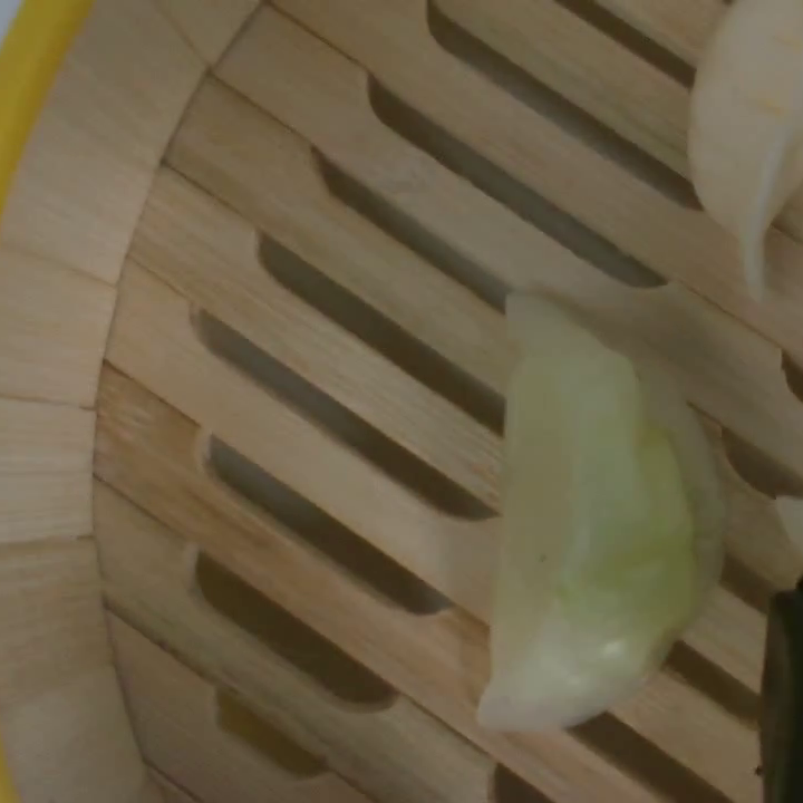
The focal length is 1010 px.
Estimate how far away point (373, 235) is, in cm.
14.5
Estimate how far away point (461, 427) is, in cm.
14.1
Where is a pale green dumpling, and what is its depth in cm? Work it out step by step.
Pixel: (613, 509)
Edges: (594, 715), (620, 355)
Size in the image = √((620 − 594)² + (715 − 355)²) = 361 px
Real size ≈ 4.6 cm
Distance = focal length × real size / size in the image = 1010 × 4.6 / 361 = 12.9 cm
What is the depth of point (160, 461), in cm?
14.5
